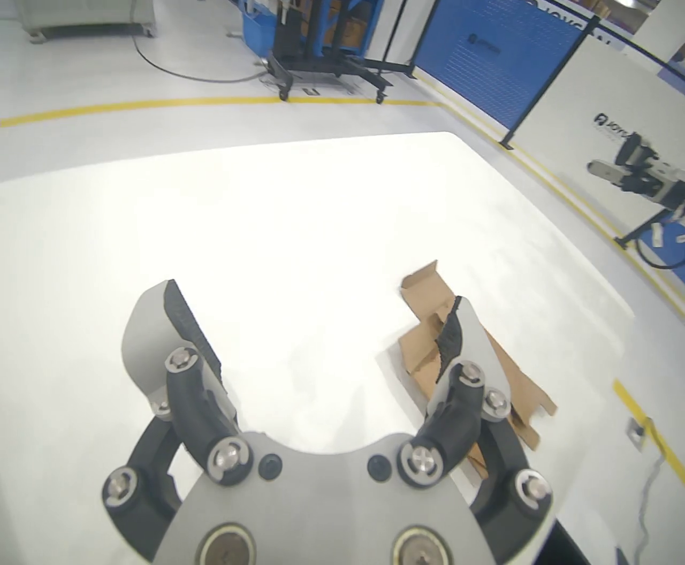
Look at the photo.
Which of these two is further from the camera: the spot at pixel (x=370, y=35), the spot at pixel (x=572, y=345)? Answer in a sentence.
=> It's the spot at pixel (x=370, y=35).
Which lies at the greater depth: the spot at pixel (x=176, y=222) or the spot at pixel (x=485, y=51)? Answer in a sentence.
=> The spot at pixel (x=485, y=51) is farther.
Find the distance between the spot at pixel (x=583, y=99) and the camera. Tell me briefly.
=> Maybe 6.1 ft.
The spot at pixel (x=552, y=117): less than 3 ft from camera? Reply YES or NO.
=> NO.
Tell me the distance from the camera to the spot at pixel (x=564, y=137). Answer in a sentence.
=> That's 6.8 ft.
